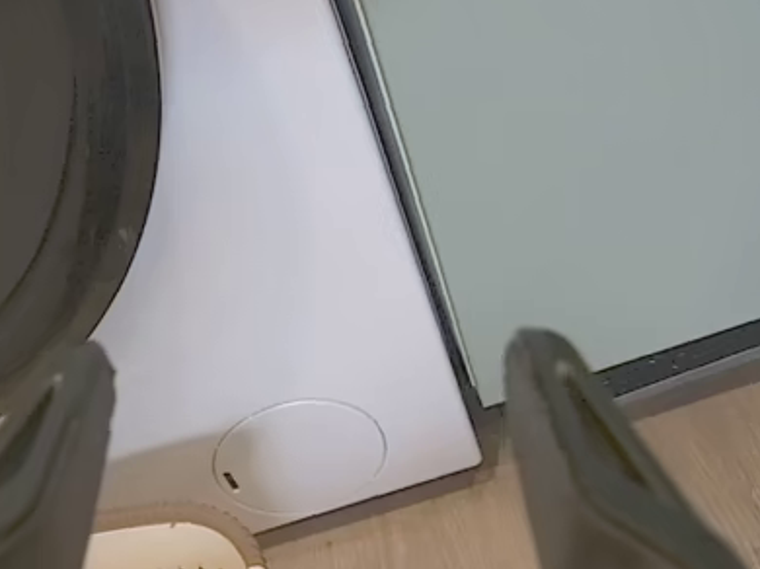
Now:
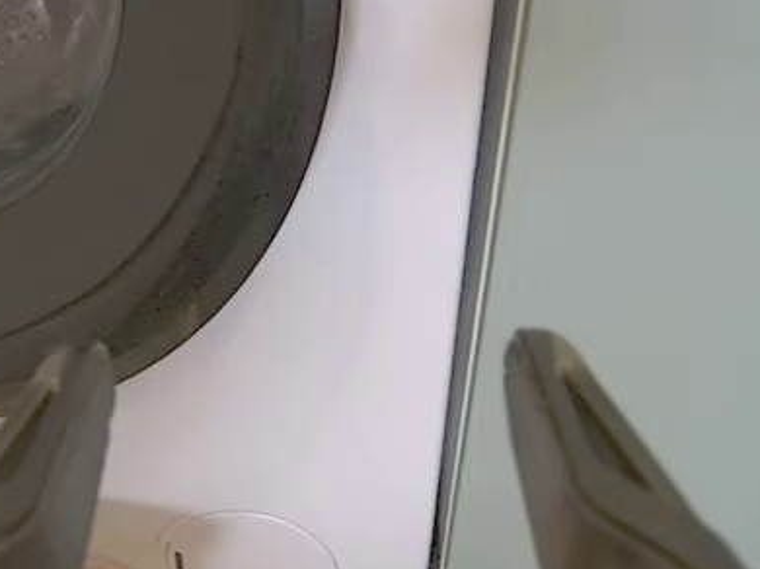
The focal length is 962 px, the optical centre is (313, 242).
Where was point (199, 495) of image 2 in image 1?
[220, 414]
